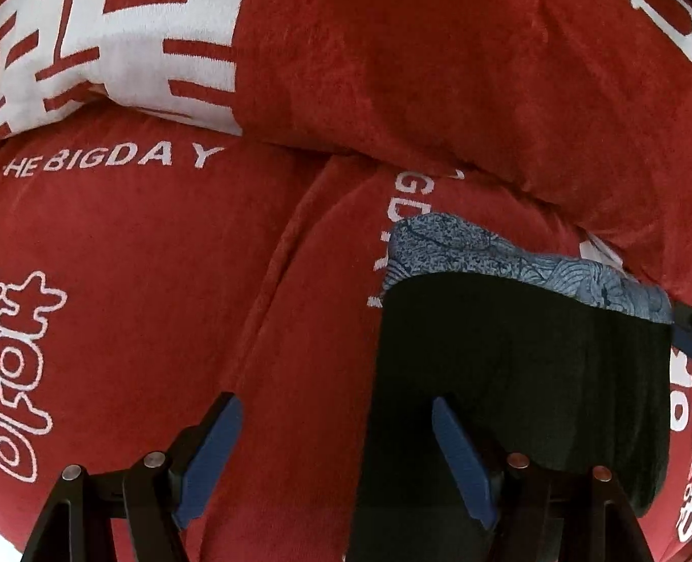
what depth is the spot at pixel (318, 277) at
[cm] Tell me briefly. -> That's 21.6 centimetres.
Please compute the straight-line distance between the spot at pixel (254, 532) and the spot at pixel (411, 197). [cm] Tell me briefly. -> 27.1 centimetres or so.
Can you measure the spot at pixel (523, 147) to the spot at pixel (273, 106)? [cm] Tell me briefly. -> About 18.4 centimetres, straight-line.
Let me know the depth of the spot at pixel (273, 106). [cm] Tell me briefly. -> Estimated at 19.1 centimetres.
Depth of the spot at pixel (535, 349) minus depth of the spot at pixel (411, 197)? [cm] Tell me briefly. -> That's about -11.6 centimetres.
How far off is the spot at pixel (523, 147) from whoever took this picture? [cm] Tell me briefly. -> Somewhere near 19.6 centimetres.
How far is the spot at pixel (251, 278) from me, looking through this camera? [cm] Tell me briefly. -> That's 21.5 centimetres.
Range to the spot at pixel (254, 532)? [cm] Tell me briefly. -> 14.3 centimetres from the camera.
